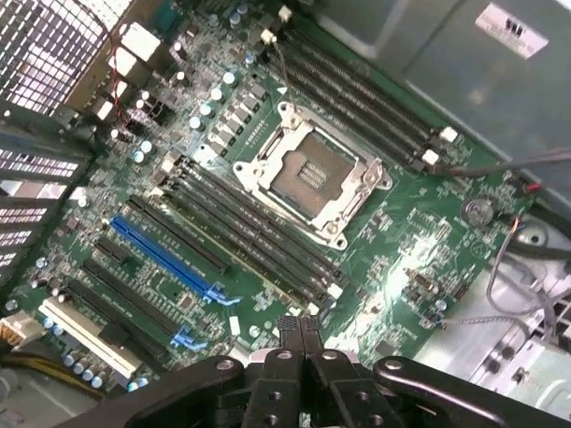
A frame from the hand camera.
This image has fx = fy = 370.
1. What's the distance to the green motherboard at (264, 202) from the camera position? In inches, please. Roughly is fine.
11 in
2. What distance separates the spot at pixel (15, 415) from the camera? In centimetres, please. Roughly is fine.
23 cm
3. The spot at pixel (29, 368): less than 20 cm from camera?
no
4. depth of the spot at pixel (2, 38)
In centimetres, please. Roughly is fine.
18 cm
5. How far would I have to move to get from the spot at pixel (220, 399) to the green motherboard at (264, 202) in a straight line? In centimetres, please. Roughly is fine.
19 cm
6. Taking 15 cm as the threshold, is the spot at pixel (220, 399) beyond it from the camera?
no
